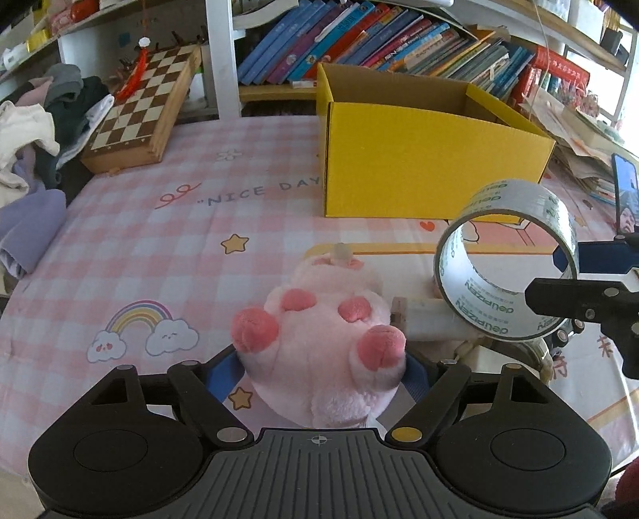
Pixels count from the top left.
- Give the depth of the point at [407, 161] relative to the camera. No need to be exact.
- 24 cm.
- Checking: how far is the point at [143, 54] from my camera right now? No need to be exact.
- 36 cm.
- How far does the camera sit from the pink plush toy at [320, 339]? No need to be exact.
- 12 cm.
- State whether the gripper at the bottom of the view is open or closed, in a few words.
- Open, around the plush toy
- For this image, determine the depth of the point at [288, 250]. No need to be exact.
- 26 cm.
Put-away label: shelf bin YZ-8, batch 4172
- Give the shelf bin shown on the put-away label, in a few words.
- Shelf bin YZ-8
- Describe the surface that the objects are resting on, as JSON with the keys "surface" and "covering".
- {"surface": "table", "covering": "pink and white checked cloth with printed drawings"}
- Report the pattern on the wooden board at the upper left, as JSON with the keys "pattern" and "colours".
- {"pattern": "checkerboard", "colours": ["brown", "white"]}
